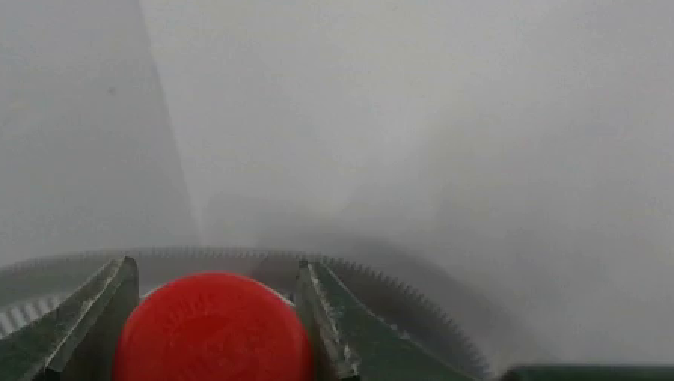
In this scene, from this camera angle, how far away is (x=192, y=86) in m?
0.385

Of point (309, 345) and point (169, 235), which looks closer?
point (309, 345)

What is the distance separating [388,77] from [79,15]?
0.741 ft

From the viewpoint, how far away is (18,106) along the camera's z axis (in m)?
0.372

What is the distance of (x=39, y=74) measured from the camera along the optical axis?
1.222 feet

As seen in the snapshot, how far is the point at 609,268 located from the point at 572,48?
0.068 m

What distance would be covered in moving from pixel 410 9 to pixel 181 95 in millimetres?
222

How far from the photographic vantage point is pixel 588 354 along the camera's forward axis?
0.749 ft

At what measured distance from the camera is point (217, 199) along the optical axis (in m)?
0.438

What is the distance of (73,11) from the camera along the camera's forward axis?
14.53 inches

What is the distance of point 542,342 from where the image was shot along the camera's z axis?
24.4 centimetres

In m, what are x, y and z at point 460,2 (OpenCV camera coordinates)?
(0.035, -0.055, 0.198)

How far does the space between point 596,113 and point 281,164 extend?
0.184 meters

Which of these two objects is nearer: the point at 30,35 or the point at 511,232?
the point at 511,232

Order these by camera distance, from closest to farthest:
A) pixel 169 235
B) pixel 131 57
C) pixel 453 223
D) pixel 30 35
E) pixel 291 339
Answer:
pixel 291 339, pixel 453 223, pixel 30 35, pixel 131 57, pixel 169 235

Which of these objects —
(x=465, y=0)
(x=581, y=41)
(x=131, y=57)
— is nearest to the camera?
(x=581, y=41)

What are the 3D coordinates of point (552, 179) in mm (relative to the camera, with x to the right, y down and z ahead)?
(63, -3, 205)

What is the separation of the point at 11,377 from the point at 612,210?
16.6 cm

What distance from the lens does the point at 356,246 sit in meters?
0.317

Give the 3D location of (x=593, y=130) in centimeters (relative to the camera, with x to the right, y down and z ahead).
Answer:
(6.7, -1.6, 18.5)

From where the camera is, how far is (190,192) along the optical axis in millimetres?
474

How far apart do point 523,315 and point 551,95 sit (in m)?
0.089

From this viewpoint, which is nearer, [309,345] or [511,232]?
[309,345]
